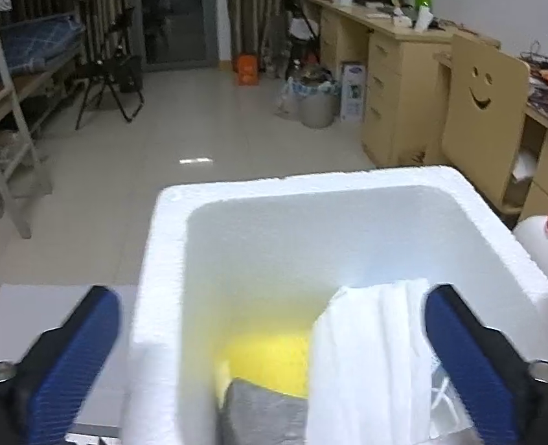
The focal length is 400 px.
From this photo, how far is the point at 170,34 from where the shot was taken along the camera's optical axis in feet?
10.968

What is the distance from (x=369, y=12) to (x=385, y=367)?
2.234 metres

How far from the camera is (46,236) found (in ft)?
5.170

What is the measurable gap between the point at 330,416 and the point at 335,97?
2357 millimetres

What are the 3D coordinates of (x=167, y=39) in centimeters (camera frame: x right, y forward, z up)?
(-100.7, 336.4, 169.8)

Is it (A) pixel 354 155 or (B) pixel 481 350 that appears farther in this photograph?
(A) pixel 354 155

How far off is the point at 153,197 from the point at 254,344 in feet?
5.457

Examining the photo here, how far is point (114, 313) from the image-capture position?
0.107 m

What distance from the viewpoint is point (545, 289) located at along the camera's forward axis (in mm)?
147

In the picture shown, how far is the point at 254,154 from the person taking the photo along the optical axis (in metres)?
2.166

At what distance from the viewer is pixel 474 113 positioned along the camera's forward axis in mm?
1035

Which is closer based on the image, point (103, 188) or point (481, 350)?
point (481, 350)

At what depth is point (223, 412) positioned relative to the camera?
0.721 ft

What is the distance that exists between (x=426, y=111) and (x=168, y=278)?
1748mm

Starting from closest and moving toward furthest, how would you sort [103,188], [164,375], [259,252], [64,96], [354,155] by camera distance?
1. [164,375]
2. [259,252]
3. [103,188]
4. [354,155]
5. [64,96]

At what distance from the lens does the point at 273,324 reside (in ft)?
0.887

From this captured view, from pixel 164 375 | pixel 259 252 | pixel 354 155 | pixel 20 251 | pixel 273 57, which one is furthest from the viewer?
pixel 273 57

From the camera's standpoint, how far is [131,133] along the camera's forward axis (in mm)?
2416

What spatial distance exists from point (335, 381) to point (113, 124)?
2701 mm

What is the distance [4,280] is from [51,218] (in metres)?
0.428

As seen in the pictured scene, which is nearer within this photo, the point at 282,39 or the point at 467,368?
the point at 467,368

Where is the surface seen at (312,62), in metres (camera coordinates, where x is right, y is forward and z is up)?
(0.283, 2.719, 1.152)

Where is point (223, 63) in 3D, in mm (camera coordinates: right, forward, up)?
(-477, 3490, 1476)
